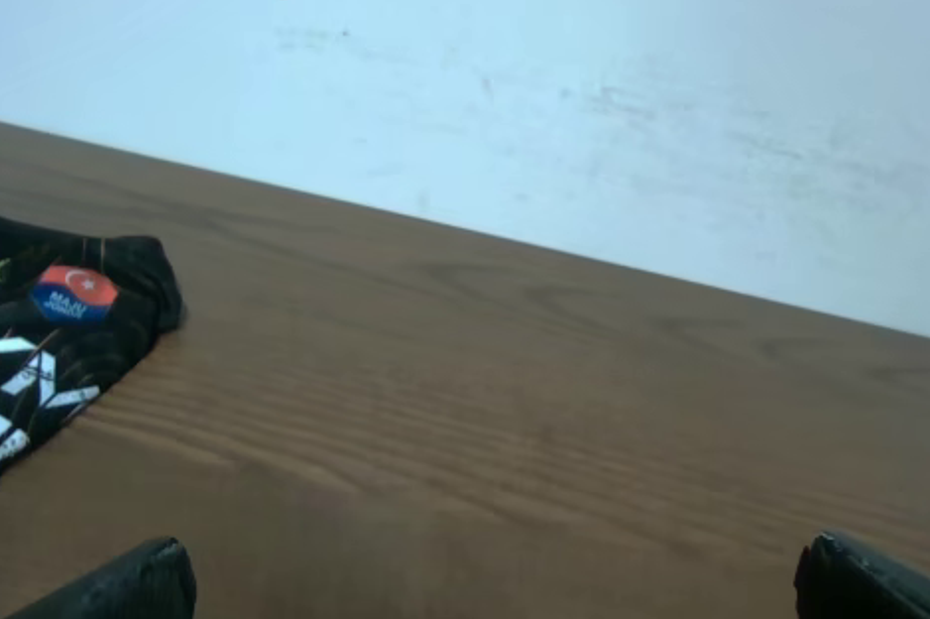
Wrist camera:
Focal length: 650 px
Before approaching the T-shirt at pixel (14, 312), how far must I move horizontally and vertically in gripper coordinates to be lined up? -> It's 9.7 in to the left and 2.3 in down in the gripper's frame.
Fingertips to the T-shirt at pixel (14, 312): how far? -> 13.4 in, roughly.
